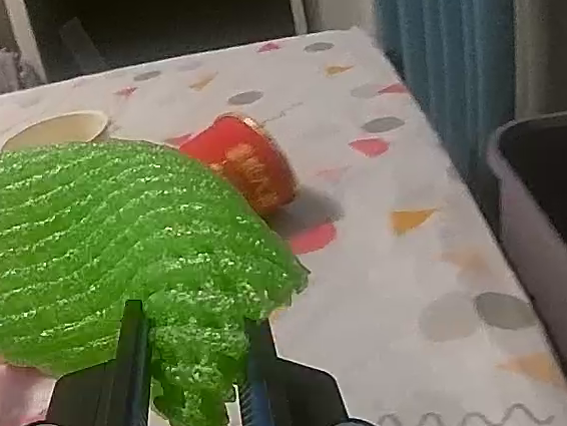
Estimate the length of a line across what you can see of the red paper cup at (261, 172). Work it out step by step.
True size ≈ 6.7 cm
Edge pixels: (207, 128), (293, 197)
Apparent size = √((293 − 207)² + (197 − 128)²) = 110 px
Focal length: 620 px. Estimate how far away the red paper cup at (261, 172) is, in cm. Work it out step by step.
Distance = focal length × true size / apparent size = 620 × 6.7 / 110 = 37.8 cm
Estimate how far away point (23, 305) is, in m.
0.133
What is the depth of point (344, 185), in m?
0.400
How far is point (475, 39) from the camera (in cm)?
65.0
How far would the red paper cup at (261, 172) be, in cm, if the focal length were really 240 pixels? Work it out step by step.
Distance = focal length × true size / apparent size = 240 × 6.7 / 110 = 14.6 cm
